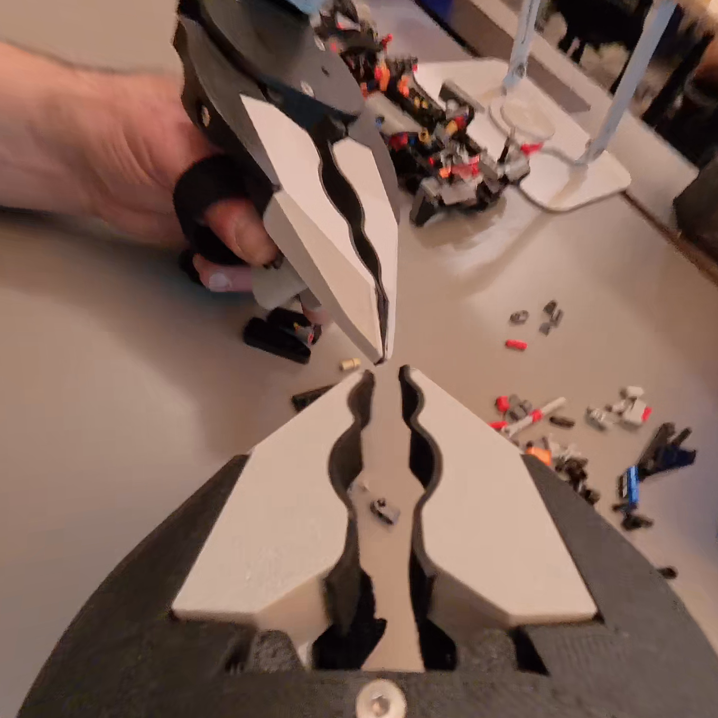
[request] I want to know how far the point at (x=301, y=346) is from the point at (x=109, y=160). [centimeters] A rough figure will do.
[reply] Around 12 cm
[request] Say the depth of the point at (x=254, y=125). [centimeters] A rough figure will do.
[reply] Around 16 cm
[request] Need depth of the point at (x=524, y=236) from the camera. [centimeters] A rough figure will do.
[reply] Around 38 cm
